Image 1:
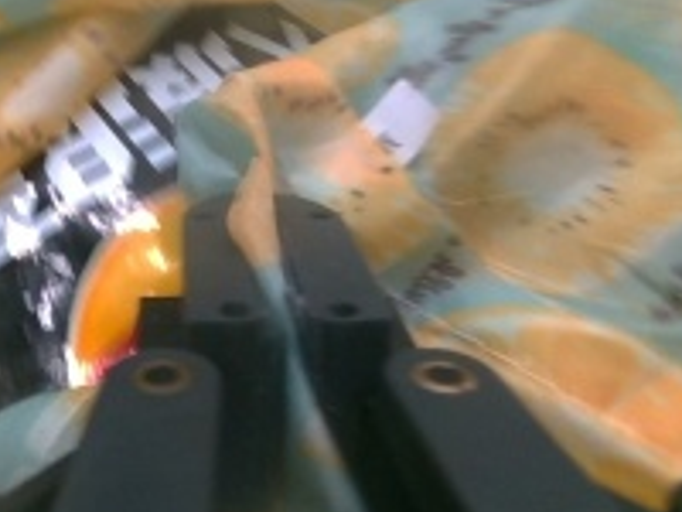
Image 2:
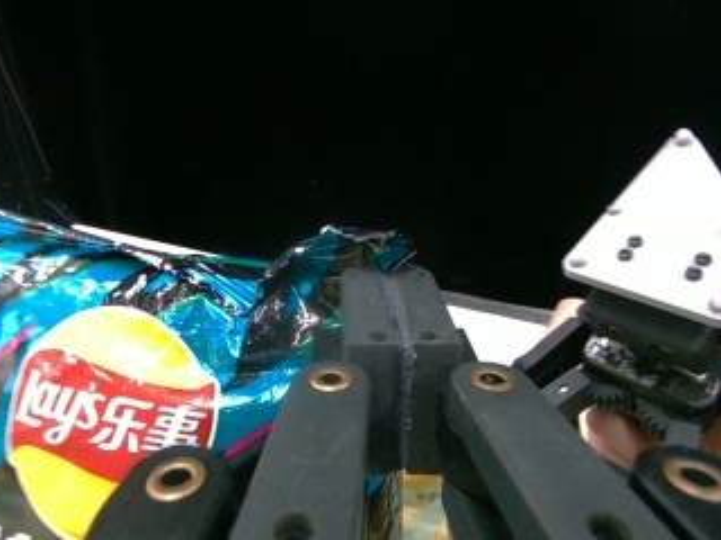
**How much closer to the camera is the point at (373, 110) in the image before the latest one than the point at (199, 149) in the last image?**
1199 millimetres

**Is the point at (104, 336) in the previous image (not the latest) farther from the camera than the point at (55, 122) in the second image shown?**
No

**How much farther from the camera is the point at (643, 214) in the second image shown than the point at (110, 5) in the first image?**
70 millimetres

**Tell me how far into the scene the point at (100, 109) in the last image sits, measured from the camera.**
1335 millimetres

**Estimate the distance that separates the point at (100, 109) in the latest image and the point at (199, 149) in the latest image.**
319 millimetres

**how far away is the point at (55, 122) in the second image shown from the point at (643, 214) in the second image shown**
1457 millimetres

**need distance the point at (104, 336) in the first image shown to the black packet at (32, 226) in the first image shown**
35 millimetres

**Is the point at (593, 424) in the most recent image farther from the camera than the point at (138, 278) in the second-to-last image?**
Yes

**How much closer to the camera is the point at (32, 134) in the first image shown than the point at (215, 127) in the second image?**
1144 millimetres

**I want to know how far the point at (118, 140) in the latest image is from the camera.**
1372 millimetres

